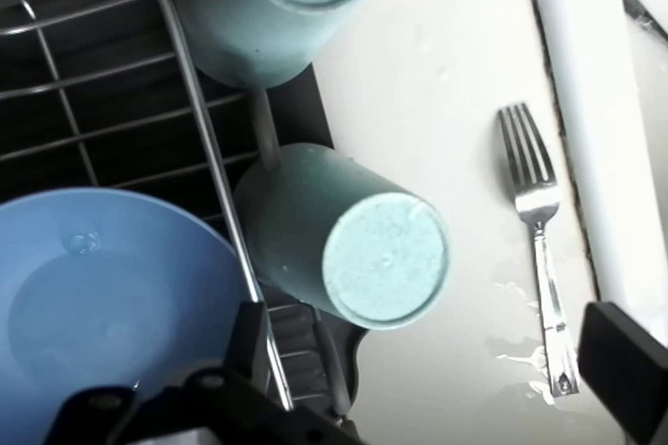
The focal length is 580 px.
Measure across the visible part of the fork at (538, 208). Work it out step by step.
Actual span: about 20.3 cm
Edges: (519, 104), (574, 393)
Span in pixels = sqrt((574 - 519)^2 + (393 - 104)^2) = 294 px
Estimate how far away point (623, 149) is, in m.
0.353
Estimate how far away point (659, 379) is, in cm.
12.5
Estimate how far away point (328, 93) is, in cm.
35.8
